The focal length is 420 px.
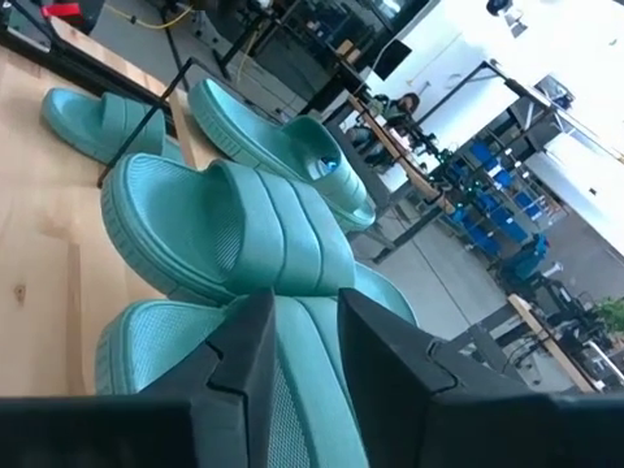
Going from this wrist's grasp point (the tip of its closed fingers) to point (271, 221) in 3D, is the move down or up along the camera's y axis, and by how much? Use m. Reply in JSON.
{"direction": "up", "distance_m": 0.024}

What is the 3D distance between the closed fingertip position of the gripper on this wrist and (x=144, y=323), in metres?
0.07

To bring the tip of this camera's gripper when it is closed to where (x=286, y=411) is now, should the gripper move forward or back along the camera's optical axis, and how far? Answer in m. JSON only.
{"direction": "forward", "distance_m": 0.037}

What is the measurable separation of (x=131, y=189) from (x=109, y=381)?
0.09 metres

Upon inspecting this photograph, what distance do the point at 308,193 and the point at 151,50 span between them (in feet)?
11.75

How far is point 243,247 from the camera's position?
7.78 inches

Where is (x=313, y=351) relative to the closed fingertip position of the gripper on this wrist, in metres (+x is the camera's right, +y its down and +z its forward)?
(-0.001, 0.029, 0.059)

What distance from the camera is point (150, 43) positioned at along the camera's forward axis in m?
3.35

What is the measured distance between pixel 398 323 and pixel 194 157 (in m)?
0.28

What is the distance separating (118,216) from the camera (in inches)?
6.85

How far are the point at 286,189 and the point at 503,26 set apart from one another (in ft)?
18.54

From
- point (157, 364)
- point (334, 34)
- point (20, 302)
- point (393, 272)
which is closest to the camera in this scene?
point (157, 364)

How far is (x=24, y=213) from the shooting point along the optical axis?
35.1cm

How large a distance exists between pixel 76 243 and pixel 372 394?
37.0 cm

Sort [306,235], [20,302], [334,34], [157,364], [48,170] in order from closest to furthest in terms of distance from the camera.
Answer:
[157,364] → [306,235] → [20,302] → [48,170] → [334,34]

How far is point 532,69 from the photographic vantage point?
499.4 centimetres

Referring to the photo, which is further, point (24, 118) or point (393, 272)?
point (393, 272)

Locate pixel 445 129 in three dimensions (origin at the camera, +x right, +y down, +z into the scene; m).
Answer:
(1.327, -1.051, 4.364)

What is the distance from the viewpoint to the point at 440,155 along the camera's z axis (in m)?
3.70

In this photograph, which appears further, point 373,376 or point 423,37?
point 423,37

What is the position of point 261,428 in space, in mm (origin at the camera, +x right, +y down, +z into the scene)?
(-8, 32, 70)

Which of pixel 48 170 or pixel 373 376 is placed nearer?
pixel 373 376

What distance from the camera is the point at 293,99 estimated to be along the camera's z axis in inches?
186.54

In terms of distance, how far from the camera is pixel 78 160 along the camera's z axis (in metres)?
0.45

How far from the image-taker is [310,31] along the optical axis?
4584 millimetres

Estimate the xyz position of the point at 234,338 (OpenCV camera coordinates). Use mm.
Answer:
(-14, 18, 74)

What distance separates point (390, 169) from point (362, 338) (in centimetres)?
366.3
